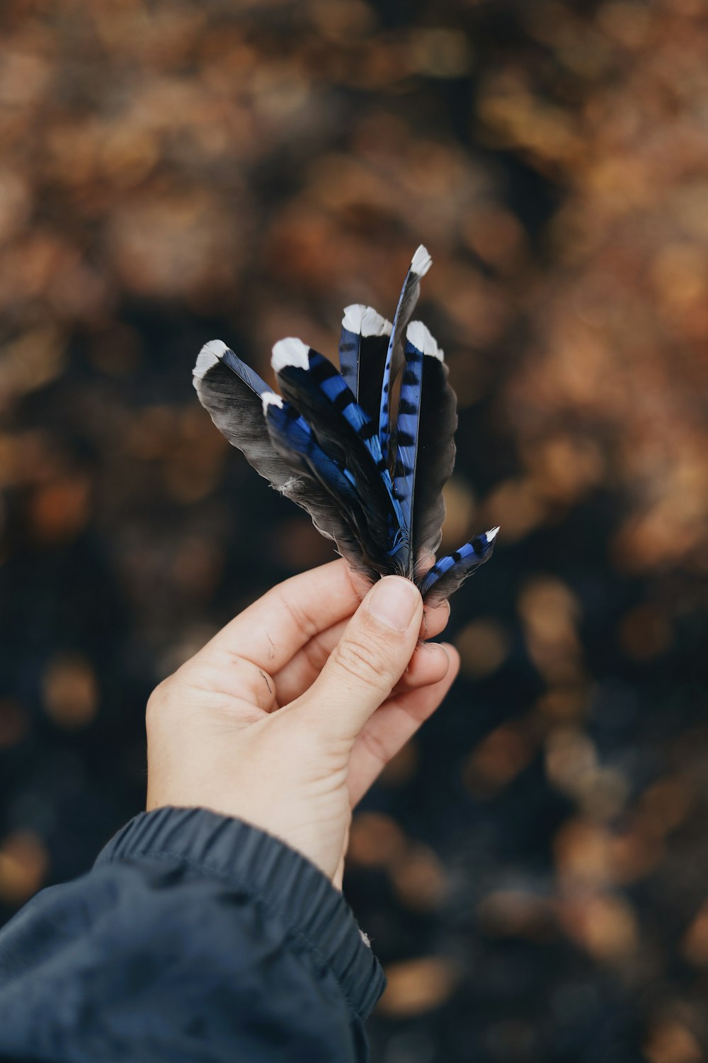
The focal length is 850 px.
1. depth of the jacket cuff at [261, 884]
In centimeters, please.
About 26.9 cm
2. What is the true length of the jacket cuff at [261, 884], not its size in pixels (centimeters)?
About 9.5 cm
